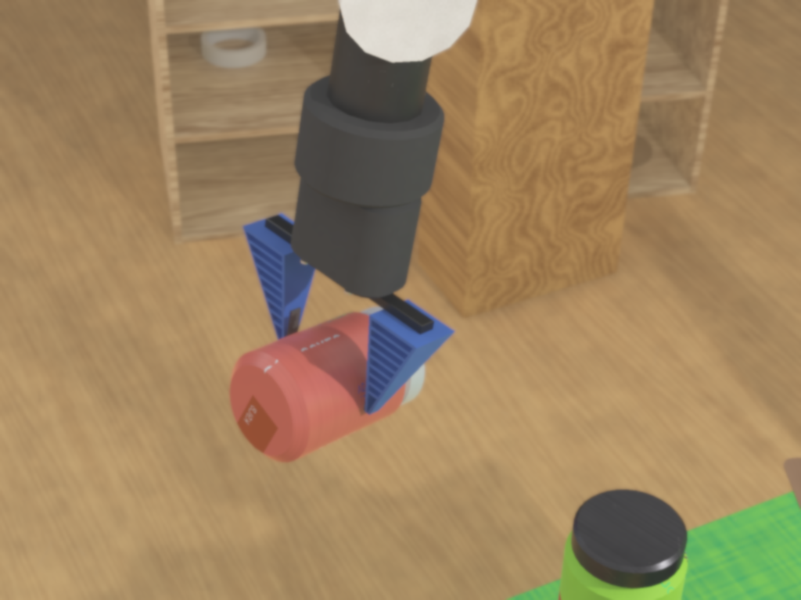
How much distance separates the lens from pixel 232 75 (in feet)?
7.290

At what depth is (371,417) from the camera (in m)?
0.865

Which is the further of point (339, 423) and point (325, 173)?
point (339, 423)

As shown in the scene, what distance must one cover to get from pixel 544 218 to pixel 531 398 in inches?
9.49

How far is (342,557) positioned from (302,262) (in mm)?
968

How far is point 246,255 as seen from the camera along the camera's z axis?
2.182 meters

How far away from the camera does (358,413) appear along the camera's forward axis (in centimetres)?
85.2

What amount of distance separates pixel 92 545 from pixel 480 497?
1.460 ft

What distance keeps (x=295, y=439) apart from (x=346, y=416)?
0.107 feet

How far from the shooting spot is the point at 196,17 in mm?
2011

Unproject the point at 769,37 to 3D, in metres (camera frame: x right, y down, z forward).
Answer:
(0.634, -0.453, 2.704)

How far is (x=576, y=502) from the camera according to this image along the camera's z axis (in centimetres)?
182.4

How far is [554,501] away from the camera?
1.825 metres

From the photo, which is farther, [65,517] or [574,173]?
[574,173]

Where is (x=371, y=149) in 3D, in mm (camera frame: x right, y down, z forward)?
(-14, -72, 757)

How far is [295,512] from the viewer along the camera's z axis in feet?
5.914
